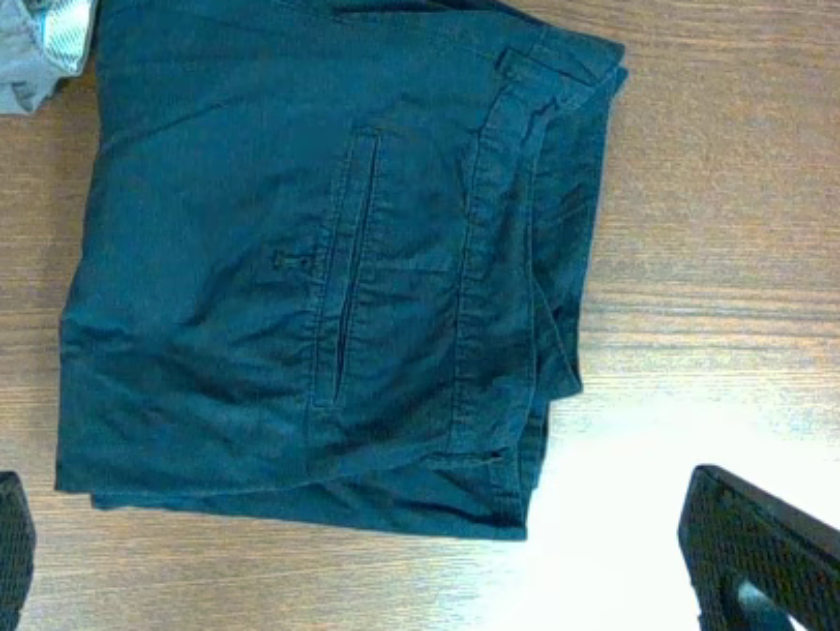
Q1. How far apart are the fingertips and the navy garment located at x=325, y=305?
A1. 9.1 inches

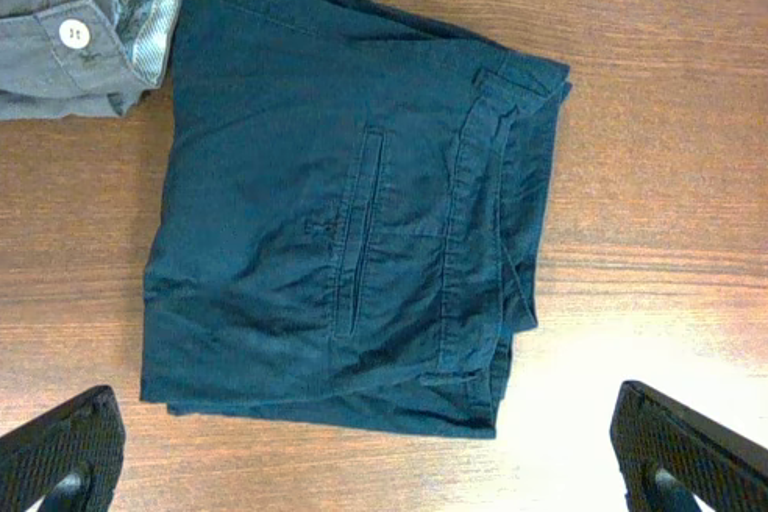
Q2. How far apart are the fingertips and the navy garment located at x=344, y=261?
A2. 9.1 inches

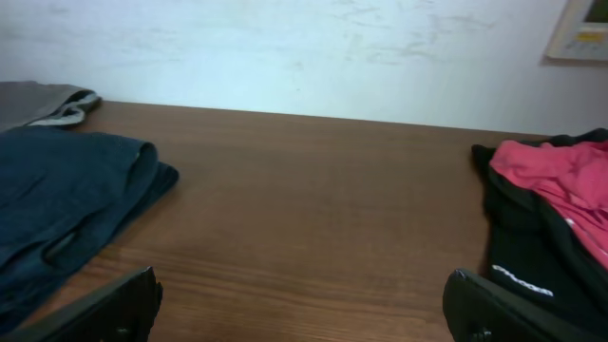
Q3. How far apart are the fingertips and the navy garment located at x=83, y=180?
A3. 14.8 inches

